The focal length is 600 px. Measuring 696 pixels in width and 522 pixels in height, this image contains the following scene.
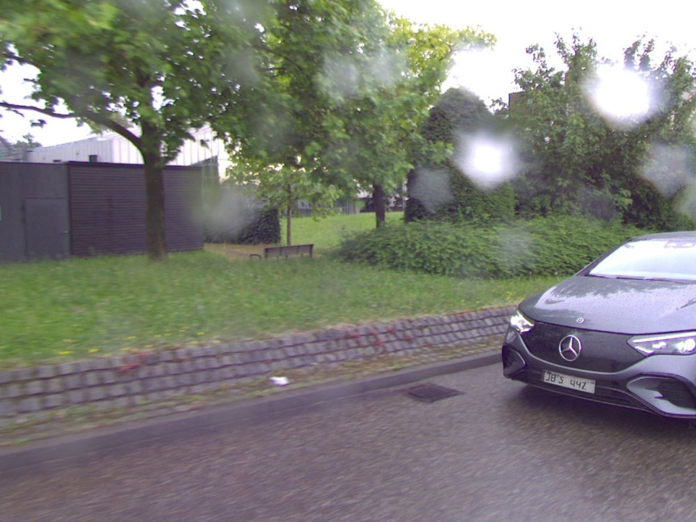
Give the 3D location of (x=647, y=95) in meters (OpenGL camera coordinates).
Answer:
(6.57, 3.48, -12.67)

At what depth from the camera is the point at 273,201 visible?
101 feet

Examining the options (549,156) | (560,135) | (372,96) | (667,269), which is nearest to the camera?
(667,269)

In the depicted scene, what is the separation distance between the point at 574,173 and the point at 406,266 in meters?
5.64

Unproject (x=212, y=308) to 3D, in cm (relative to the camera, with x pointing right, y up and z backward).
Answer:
(-137, -46, -622)

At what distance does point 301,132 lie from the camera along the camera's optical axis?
1352 centimetres

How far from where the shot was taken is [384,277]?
8920mm

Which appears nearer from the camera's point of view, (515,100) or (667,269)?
(667,269)

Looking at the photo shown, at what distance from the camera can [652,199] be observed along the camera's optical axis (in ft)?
47.0

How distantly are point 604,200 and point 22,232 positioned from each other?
57.2 feet

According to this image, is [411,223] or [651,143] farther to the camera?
[651,143]

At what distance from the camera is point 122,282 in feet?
23.8

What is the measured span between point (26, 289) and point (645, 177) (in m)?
12.6

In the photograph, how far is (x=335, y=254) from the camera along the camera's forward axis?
1171cm

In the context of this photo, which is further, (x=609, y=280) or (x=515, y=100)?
(x=515, y=100)

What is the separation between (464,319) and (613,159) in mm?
8275

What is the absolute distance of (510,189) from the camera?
39.2 ft

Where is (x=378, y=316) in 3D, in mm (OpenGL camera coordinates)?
(356, -598, -6839)

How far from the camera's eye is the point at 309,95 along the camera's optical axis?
34.2ft

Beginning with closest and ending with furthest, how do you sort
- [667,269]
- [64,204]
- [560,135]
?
[667,269] < [560,135] < [64,204]

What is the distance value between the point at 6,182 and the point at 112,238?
3842 millimetres

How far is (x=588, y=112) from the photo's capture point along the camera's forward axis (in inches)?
546

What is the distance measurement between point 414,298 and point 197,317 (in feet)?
9.44
